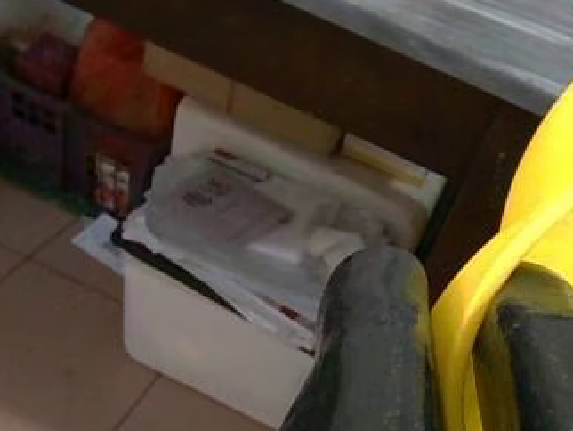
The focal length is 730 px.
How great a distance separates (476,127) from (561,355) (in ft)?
1.182

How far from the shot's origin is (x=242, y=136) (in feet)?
3.395

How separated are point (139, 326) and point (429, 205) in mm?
430

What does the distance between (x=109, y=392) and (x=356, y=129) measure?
701mm

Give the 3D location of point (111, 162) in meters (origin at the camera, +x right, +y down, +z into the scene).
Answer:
(-0.274, -0.083, 1.211)

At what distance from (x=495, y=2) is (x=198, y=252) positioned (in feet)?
1.746

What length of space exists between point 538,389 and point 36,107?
1231 mm

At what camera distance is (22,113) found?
1233mm

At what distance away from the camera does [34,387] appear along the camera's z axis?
3.340 ft

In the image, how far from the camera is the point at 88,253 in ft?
4.021

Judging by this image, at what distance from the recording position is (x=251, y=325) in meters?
0.908

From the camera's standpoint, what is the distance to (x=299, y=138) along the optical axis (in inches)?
40.56

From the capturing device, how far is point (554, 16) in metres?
0.475

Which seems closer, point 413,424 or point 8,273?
point 413,424

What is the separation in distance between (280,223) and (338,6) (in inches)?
22.12

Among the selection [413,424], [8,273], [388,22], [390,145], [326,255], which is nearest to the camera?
[413,424]

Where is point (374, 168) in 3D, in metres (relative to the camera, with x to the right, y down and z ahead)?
(0.125, -0.067, 1.027)

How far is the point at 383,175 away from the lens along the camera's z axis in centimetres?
102.3

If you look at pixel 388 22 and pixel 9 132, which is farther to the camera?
pixel 9 132

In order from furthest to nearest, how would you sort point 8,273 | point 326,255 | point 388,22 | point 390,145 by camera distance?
point 8,273
point 326,255
point 390,145
point 388,22

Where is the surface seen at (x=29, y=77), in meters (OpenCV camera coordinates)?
(-0.393, -0.213, 1.204)

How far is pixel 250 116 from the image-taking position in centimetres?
104.4

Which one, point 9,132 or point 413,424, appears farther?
point 9,132
